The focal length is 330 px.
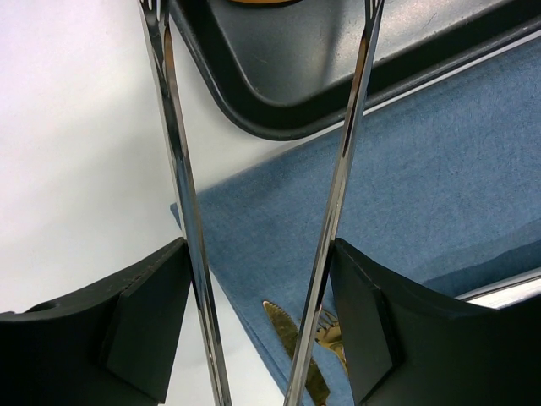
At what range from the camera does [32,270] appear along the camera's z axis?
0.775 feet

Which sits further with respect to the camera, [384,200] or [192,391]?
[192,391]

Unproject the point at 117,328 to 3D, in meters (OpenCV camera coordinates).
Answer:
(-0.038, 0.030, 0.080)

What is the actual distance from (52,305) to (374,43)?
177 millimetres

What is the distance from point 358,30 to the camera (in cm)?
17.3

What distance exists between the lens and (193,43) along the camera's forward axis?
158mm

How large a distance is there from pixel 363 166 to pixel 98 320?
0.533 feet

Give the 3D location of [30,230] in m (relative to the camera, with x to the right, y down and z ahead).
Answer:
(-0.166, 0.019, 0.224)

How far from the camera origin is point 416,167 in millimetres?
197

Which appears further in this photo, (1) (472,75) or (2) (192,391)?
(2) (192,391)

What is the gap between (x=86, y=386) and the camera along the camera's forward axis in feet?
0.227

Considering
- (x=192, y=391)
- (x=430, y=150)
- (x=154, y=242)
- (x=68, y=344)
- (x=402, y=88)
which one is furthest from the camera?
(x=192, y=391)

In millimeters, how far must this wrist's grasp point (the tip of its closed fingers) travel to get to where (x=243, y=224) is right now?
65

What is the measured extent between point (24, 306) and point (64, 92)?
168 mm

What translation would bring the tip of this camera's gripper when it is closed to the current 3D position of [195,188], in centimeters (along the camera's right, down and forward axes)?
(-4.2, -2.8, 5.8)

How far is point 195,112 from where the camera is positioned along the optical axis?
0.192 meters

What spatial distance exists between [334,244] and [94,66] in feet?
0.539

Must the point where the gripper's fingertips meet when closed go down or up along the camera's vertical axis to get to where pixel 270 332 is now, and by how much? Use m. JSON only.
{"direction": "down", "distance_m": 0.077}

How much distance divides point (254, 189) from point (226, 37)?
86mm

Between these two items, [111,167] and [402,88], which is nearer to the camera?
[402,88]

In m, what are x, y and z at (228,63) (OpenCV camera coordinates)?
(-0.024, -0.075, 0.177)

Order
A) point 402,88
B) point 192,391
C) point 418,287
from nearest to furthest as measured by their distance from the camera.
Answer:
1. point 418,287
2. point 402,88
3. point 192,391

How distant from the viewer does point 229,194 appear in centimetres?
20.5

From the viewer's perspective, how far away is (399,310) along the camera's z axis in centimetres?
6.7

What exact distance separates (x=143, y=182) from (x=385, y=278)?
0.543 ft

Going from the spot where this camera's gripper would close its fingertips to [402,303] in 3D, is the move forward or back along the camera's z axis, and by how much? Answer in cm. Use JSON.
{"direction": "back", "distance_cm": 7.6}

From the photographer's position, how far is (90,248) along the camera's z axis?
227 mm
